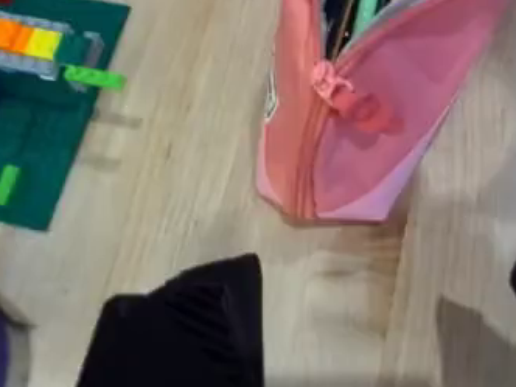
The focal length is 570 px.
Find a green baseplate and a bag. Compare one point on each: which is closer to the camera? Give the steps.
Green baseplate: pixel (24, 132), depth ≈ 34.9 cm
Bag: pixel (359, 106), depth ≈ 25.2 cm
Comparison: 25.2 < 34.9
Answer: bag
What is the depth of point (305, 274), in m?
0.31
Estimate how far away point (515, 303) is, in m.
0.30
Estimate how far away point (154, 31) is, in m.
0.37
